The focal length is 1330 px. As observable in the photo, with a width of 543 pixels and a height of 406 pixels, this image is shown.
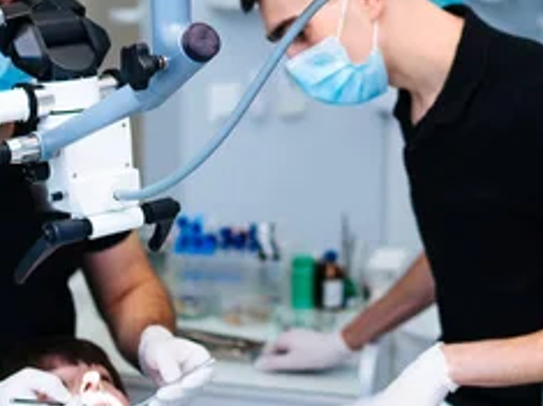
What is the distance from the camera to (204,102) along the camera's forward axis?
2752mm

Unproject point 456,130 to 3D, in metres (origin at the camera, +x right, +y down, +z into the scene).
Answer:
(0.25, -0.10, 1.79)

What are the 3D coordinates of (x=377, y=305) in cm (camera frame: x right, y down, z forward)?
(17, 17, 218)

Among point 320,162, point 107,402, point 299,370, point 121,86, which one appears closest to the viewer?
point 121,86

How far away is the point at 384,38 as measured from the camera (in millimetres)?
1826

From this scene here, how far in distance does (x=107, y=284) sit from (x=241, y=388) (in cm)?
35

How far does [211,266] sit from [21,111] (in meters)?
1.37

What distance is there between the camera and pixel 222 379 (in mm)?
2279

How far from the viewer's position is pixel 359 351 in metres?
2.29

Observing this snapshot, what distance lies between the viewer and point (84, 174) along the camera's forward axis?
4.25 feet

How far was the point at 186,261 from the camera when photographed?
2.59m

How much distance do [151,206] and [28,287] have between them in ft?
2.05

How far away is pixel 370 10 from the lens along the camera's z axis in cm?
180

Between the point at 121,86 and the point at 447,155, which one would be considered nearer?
the point at 121,86

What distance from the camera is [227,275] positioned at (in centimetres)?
261

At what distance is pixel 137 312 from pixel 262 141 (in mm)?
864

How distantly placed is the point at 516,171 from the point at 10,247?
0.71 m

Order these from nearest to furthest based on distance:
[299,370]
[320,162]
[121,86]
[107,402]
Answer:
[121,86], [107,402], [299,370], [320,162]

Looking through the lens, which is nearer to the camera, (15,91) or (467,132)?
(15,91)

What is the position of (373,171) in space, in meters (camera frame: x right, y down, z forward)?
(0.21, -0.07, 2.81)

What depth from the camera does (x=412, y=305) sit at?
7.06ft

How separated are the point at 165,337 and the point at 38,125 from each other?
0.65 metres

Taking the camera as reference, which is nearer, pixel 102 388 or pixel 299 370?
pixel 102 388
